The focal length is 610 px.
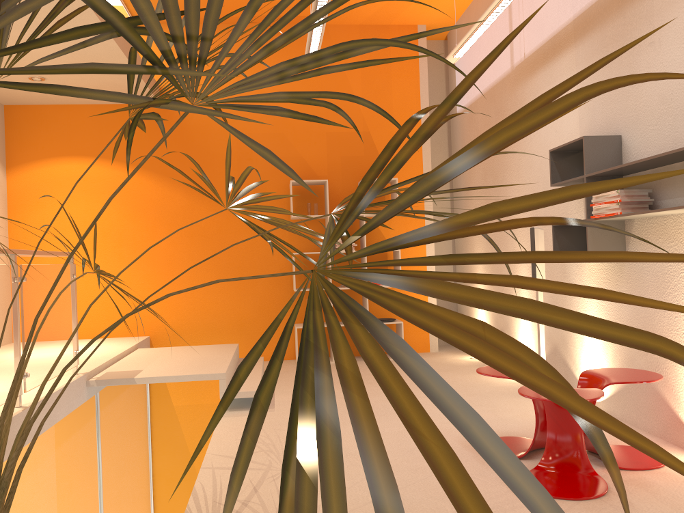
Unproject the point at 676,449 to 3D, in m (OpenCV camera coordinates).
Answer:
(1.85, 1.07, 3.36)

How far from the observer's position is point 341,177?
7006mm

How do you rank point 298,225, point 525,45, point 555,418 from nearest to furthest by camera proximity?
point 298,225, point 555,418, point 525,45

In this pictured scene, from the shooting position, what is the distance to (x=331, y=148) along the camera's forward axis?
7.00 m

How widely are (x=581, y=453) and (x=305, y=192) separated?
180 inches

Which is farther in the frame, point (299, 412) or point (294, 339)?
point (294, 339)

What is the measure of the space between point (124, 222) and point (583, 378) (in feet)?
17.0

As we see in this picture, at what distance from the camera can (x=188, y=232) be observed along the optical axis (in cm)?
681

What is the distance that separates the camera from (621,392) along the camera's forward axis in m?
3.96

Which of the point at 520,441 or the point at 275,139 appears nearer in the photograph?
the point at 520,441

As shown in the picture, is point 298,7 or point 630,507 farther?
point 630,507

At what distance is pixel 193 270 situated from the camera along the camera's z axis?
6.81 m

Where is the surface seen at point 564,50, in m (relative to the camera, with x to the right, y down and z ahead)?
(1.67, -1.54, 4.56)

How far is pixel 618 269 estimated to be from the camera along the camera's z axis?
3.95 metres

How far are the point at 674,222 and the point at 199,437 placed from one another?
211 inches

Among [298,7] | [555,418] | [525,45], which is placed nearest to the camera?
[298,7]

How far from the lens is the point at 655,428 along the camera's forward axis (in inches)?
142

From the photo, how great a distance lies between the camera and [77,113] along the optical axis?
669 cm

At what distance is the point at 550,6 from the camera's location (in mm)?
4748

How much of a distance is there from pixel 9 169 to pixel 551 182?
18.5 feet

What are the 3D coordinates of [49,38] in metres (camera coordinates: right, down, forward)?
(-0.50, -0.37, 1.03)

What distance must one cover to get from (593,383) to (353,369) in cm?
290

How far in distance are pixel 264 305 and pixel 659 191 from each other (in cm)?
445
